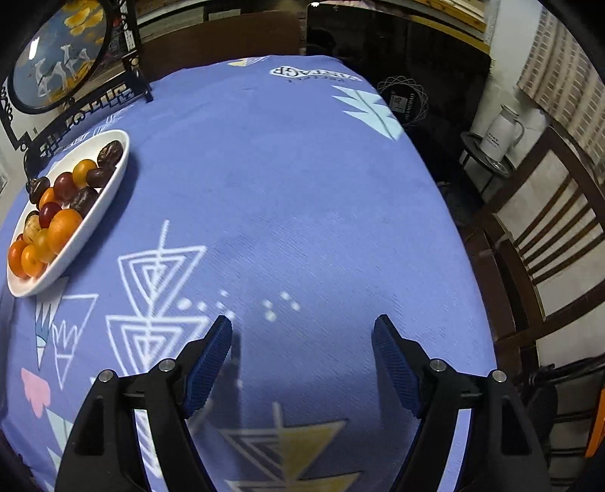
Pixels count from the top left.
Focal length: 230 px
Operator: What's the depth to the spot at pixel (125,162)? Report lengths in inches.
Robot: ~6.8 in
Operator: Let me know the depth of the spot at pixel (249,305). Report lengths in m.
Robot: ~0.138 m
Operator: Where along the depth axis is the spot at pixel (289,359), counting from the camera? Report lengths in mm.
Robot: ~123 mm
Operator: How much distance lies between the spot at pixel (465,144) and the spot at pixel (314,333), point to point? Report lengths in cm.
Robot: ~116.1 cm
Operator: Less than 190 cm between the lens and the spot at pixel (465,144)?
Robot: yes
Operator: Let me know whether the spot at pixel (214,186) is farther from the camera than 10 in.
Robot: no
